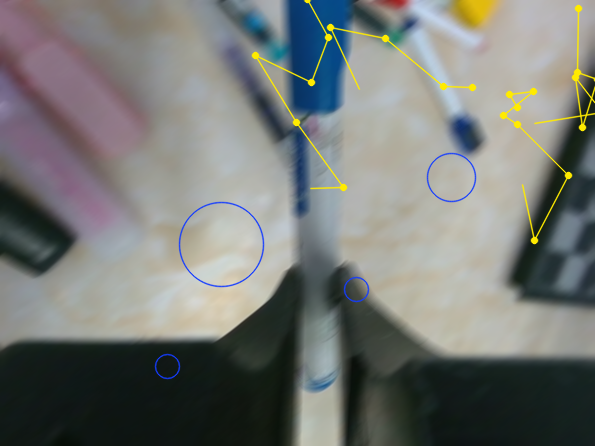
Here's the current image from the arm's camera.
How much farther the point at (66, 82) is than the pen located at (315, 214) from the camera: 4 cm.
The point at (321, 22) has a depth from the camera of 10 cm.
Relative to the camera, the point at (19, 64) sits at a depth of 16 cm.
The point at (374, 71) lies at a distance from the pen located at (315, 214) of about 15 cm.
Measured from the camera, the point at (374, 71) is 24 cm away.
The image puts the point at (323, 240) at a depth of 13 cm.
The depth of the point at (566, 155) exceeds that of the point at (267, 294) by 7 cm.
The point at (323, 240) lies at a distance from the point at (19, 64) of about 14 cm.
